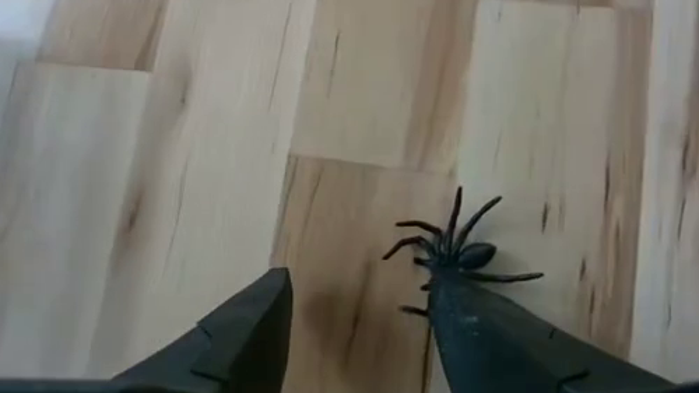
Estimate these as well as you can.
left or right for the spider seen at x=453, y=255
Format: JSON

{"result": "right"}

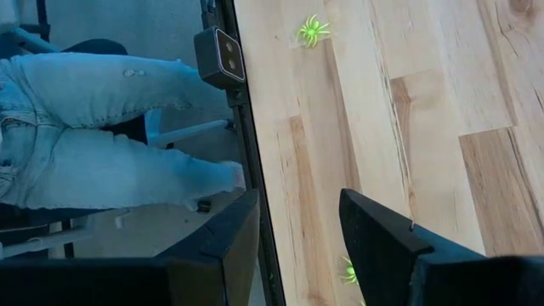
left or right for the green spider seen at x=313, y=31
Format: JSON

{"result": "right"}

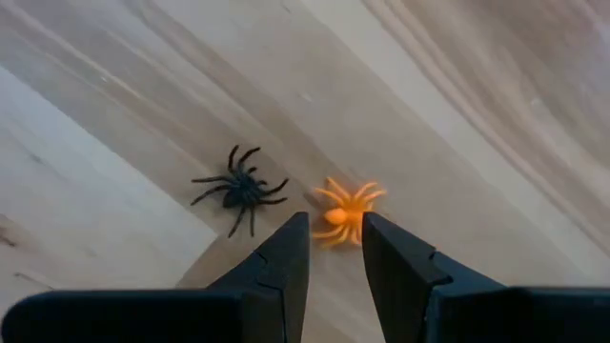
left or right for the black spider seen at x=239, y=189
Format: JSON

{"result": "left"}

